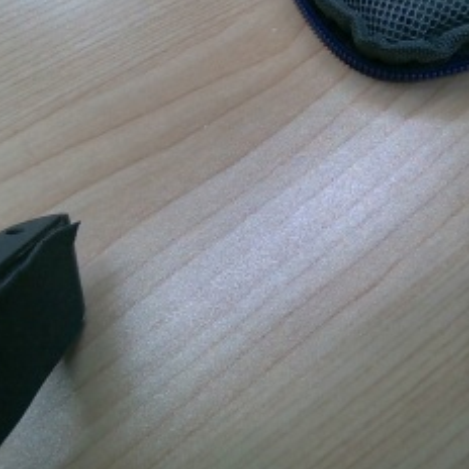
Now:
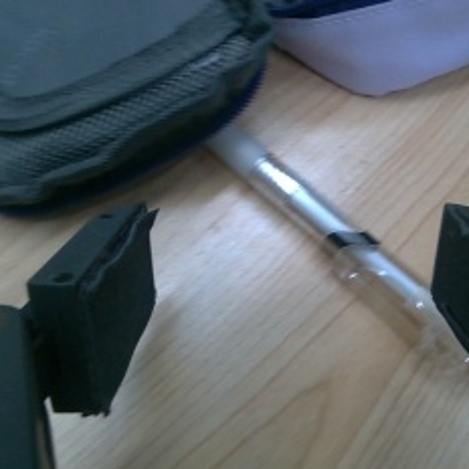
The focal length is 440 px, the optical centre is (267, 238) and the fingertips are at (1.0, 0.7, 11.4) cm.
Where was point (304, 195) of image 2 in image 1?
out of view
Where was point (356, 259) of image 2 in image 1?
out of view
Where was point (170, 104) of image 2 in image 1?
out of view
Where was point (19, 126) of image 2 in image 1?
out of view
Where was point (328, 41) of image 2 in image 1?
out of view
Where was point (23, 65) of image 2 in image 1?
out of view
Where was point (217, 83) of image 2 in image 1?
out of view
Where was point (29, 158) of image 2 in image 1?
[433, 11]
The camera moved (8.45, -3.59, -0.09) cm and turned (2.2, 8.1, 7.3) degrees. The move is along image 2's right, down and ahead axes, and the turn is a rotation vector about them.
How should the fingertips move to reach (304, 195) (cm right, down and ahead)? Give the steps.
Same point in image 1: out of view, so can't triangulate
Estimated depth ≈ 13.2 cm
Right of the camera = (x − centre x) × depth ÷ focal length = (304 − 267) × 13.2 ÷ 440 = 1.1 cm
Down from the camera = (y − centre y) × depth ÷ focal length = (195 − 238) × 13.2 ÷ 440 = -1.3 cm
Offset = (right, down, depth) − fingertips = (1.1, -1.3, 13.2) − (1.0, 0.7, 11.4) = (0.1, -2.0, 1.8) cm
Between the fingers? no
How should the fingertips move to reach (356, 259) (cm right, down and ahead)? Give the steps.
Same point in image 1: out of view, so can't triangulate
Estimated depth ≈ 12.6 cm
Right of the camera = (x − centre x) × depth ÷ focal length = (356 − 267) × 12.6 ÷ 440 = 2.5 cm
Down from the camera = (y − centre y) × depth ÷ focal length = (259 − 238) × 12.6 ÷ 440 = 0.6 cm
Offset = (right, down, depth) − fingertips = (2.5, 0.6, 12.6) − (1.0, 0.7, 11.4) = (1.5, -0.1, 1.2) cm
Between the fingers? maybe
